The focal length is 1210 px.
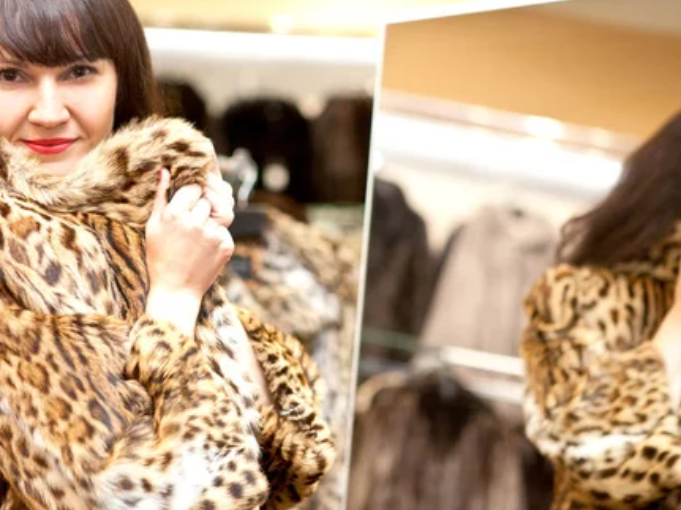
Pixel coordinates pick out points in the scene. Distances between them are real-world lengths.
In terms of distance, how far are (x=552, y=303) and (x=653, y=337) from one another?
24 centimetres

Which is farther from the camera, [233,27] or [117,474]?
[233,27]

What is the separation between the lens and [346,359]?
111 inches

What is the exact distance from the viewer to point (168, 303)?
143 centimetres

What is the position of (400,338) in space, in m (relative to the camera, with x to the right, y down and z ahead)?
(0.13, 0.18, 2.63)

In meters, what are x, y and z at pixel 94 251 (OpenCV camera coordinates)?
(-0.29, 0.00, 1.43)

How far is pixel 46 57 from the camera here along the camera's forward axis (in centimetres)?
144

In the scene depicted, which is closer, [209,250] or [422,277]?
[209,250]

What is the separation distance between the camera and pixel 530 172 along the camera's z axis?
2.31 metres

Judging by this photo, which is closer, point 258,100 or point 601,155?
point 601,155

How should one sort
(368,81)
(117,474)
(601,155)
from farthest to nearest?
(368,81) > (601,155) > (117,474)

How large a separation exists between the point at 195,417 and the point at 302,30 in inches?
84.7

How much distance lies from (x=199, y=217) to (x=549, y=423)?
2.94 ft

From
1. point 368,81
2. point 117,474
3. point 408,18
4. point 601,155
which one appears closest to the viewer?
point 117,474

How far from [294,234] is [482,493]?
0.74 metres

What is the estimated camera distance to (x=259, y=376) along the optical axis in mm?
1578

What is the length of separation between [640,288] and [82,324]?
39.5 inches

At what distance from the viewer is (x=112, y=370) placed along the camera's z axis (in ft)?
4.45

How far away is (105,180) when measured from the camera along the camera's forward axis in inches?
57.9

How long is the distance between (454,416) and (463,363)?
148mm

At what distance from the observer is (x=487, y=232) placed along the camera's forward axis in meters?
2.41

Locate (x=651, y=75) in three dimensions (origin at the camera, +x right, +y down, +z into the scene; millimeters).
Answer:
(512, -297, 2007)

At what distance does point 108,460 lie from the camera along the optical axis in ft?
4.26
